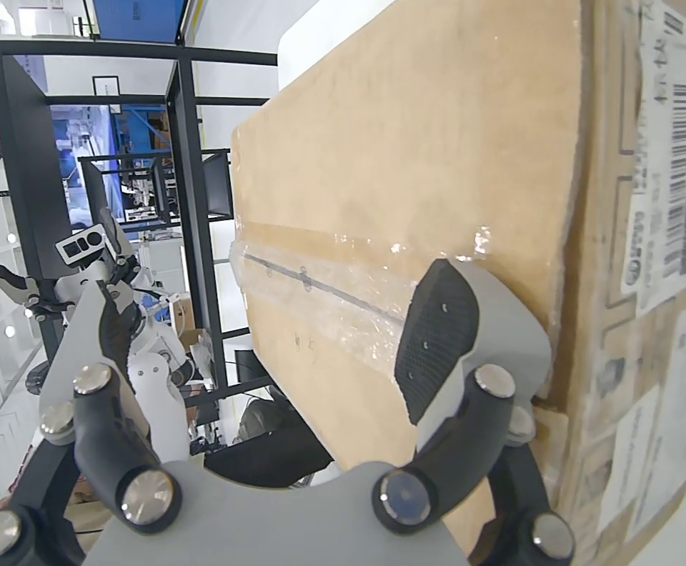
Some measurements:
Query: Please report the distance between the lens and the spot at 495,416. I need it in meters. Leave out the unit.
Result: 0.074
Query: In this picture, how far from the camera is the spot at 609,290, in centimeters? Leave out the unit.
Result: 9.3
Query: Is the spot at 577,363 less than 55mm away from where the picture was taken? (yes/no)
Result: No.
